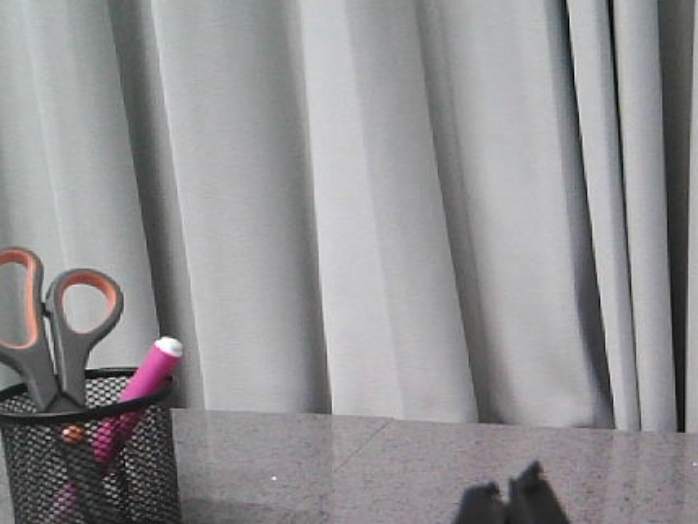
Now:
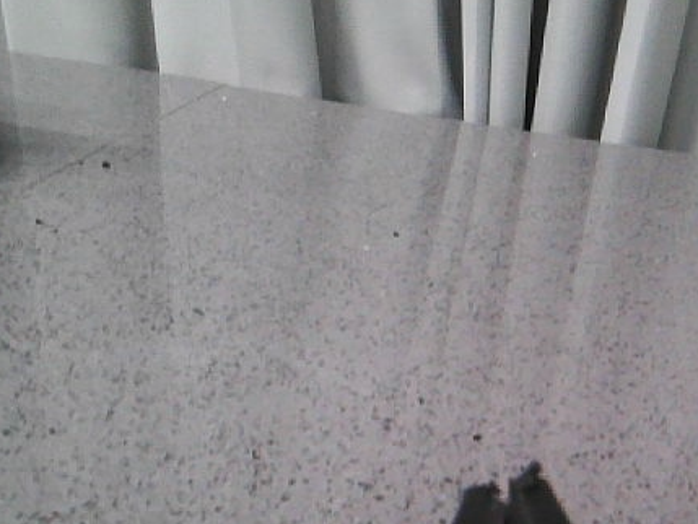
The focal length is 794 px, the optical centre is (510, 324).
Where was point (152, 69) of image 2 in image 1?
[326, 412]
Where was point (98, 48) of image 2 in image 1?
[280, 396]
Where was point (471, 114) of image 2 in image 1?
[623, 422]
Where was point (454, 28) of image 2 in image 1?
[599, 343]
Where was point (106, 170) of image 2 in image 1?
out of view
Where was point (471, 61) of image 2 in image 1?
[617, 372]
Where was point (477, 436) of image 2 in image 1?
out of view
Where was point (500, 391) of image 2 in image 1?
out of view
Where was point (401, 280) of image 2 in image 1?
out of view
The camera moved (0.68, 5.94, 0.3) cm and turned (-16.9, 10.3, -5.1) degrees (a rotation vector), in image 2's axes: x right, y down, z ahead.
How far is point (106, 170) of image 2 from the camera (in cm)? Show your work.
Same point in image 1: out of view, so can't triangulate
Depth by eye ≈ 43.0 cm
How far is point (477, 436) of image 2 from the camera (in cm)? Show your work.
Same point in image 1: out of view, so can't triangulate
Depth by eye ≈ 25.9 cm
